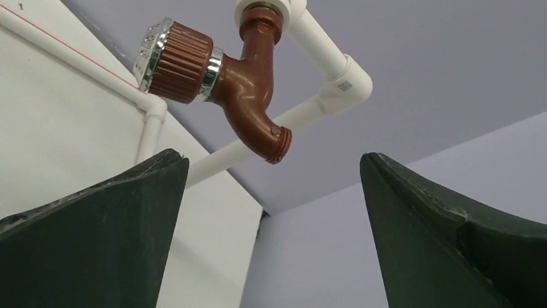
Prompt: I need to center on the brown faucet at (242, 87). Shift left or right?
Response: Left, that's it.

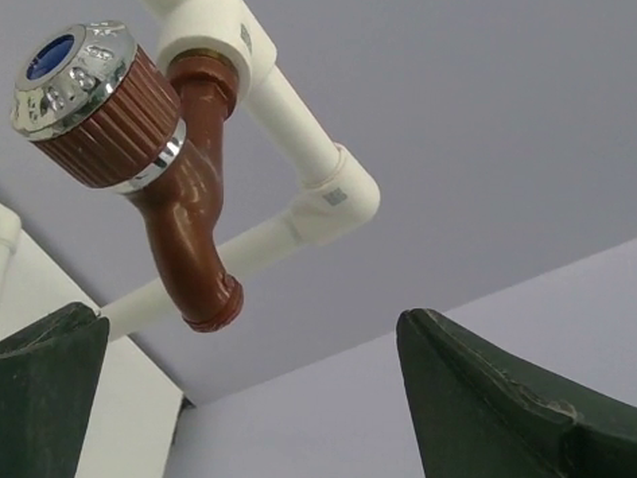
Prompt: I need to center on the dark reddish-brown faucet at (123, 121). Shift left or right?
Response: Left, that's it.

